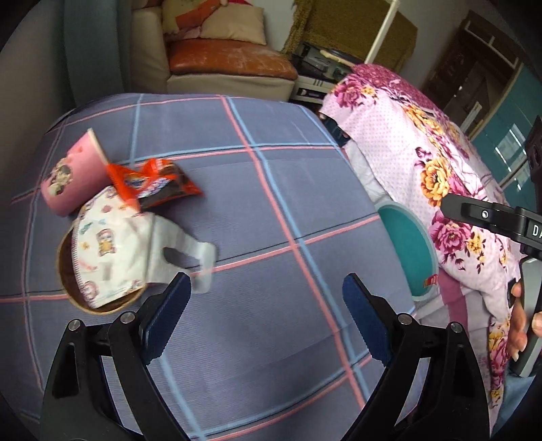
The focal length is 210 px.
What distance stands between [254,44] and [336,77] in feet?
2.24

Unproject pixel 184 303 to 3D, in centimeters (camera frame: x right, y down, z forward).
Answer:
(-4.2, 4.3, 9.8)

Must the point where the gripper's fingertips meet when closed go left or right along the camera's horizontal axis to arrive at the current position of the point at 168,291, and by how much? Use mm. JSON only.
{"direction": "left", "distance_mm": 46}

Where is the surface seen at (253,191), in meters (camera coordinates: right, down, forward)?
(-0.015, -0.035, 0.250)

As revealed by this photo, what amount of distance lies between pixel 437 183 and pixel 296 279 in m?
0.46

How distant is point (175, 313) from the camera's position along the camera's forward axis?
8.7 centimetres

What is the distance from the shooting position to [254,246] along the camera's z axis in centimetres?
21.5

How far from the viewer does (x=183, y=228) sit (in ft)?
0.67

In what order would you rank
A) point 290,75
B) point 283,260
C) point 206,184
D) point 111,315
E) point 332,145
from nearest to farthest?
1. point 111,315
2. point 283,260
3. point 206,184
4. point 332,145
5. point 290,75

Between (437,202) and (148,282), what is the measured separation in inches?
22.93

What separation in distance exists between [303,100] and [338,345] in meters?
1.46

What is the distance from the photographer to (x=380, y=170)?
1.695 feet

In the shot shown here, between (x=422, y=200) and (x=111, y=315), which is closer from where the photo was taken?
(x=111, y=315)

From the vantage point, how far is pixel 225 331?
164 mm

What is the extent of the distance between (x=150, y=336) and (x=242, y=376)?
0.13 m

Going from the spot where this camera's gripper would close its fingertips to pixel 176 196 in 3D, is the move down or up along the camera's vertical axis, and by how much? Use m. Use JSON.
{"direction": "up", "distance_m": 0.058}

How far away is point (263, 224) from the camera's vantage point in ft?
0.76

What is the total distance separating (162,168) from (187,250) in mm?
83

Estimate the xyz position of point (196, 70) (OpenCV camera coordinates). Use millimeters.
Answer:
(-296, -644, 687)

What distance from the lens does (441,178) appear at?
37.4cm

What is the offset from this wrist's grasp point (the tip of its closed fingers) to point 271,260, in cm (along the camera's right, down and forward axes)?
(0.7, 0.6, 8.2)

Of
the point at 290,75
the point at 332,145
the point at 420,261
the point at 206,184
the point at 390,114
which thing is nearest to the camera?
the point at 206,184

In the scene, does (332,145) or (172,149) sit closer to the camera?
(172,149)

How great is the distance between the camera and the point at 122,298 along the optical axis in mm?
130

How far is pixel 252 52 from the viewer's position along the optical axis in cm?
81.7

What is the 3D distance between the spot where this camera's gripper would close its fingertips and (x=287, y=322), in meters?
0.08

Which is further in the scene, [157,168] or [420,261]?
[420,261]
